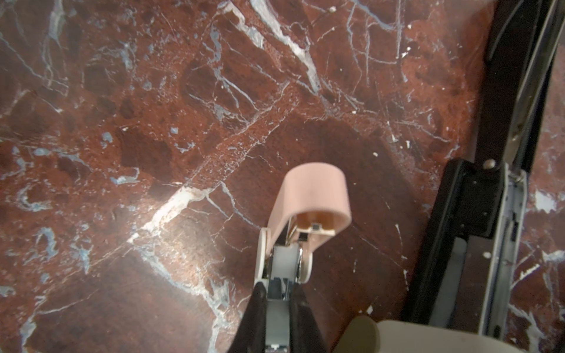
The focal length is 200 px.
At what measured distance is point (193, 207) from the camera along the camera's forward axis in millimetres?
122

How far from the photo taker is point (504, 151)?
0.119 m

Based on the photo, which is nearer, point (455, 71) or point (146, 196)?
point (146, 196)

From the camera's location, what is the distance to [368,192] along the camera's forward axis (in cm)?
13.6

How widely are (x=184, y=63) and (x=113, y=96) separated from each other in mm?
46

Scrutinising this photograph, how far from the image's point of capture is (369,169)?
13.6 cm

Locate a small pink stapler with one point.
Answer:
(309, 208)

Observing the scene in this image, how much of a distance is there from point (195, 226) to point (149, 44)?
0.108 meters

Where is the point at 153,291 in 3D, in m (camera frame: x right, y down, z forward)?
(-0.072, 0.063, 0.117)

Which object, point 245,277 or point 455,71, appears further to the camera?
point 455,71

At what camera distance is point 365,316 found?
4.84 inches

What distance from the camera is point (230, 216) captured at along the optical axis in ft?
0.408

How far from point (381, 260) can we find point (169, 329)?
139mm

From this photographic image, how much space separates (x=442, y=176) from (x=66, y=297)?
249 millimetres

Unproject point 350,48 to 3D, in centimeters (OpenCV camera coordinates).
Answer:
(5.2, -8.4, 13.8)

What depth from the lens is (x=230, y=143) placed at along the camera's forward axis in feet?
0.413

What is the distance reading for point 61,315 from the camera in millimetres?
111
